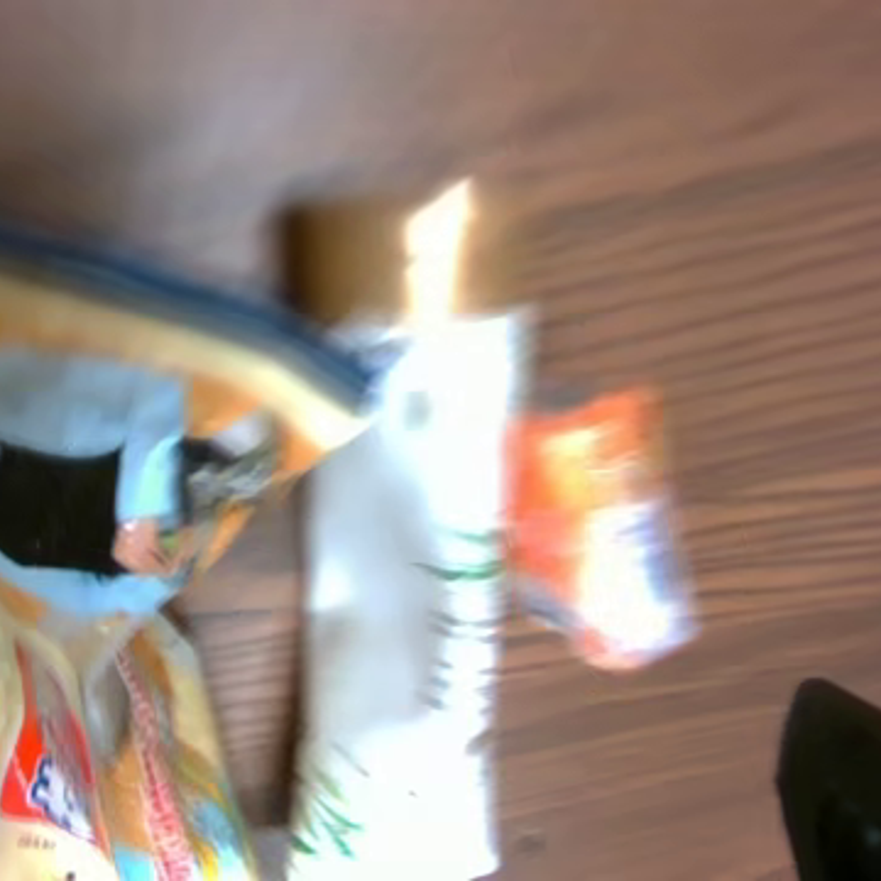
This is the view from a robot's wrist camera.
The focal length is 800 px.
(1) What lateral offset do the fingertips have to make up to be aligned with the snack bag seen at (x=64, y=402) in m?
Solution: 0.051 left
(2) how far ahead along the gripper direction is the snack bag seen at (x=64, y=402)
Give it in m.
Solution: 0.060
